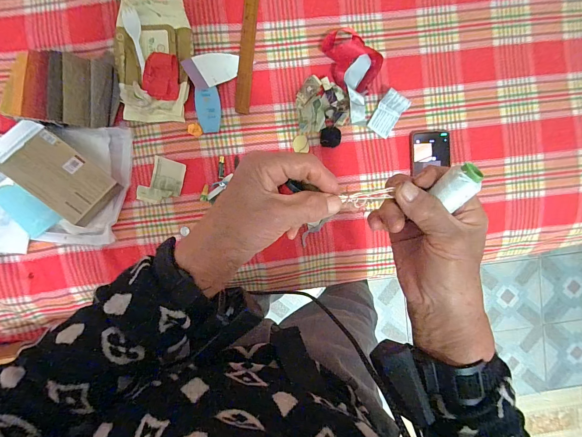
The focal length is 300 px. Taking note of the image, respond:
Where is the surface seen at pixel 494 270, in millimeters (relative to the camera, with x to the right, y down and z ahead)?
(880, 225, 1288)

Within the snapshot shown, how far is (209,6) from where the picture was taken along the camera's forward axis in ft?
1.836

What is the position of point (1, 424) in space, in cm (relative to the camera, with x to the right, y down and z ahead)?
(-19.8, 14.1, 20.4)

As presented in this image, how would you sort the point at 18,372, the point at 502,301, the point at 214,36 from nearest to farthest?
the point at 18,372
the point at 214,36
the point at 502,301

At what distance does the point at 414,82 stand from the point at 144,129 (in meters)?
0.536

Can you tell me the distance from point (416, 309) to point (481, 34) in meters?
0.613

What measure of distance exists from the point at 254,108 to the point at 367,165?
0.245m

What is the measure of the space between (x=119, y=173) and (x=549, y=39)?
90.1 centimetres

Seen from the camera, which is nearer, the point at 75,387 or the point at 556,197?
the point at 75,387

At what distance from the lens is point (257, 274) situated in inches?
23.85

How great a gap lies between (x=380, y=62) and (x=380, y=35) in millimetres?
84

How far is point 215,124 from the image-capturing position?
1.852 ft

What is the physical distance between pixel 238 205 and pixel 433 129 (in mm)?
520

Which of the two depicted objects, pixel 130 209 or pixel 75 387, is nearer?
pixel 75 387

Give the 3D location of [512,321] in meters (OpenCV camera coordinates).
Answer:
(0.988, 0.459, 1.323)

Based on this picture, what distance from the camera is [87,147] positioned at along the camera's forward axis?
0.544 m

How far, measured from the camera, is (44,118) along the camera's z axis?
51.6 centimetres

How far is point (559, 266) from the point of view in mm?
1319

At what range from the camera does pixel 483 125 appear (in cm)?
59.8

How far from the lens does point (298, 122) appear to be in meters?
0.582

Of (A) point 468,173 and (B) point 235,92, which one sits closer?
(A) point 468,173

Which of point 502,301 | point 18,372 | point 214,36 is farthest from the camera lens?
point 502,301

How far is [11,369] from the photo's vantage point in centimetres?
22.0
